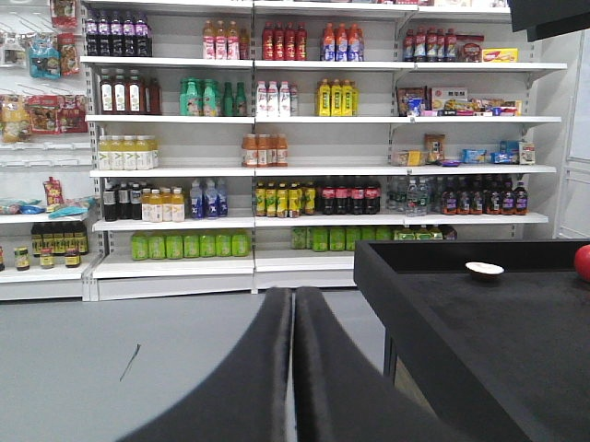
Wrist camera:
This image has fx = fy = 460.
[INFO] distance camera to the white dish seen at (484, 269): 0.99 m
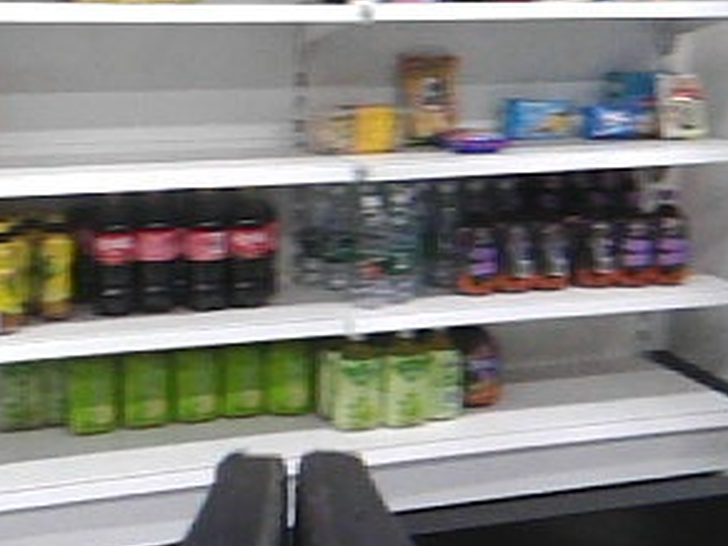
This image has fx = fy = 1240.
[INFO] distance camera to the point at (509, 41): 2.75 m
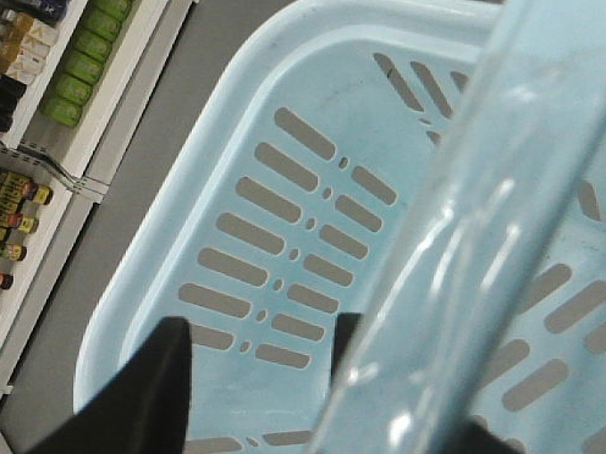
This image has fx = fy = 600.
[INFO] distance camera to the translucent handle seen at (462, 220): 0.08 m
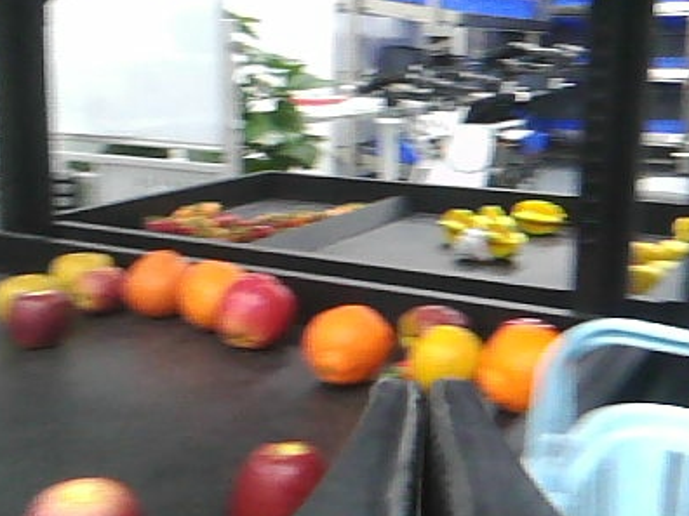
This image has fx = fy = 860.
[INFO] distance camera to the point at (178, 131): 2.20 m
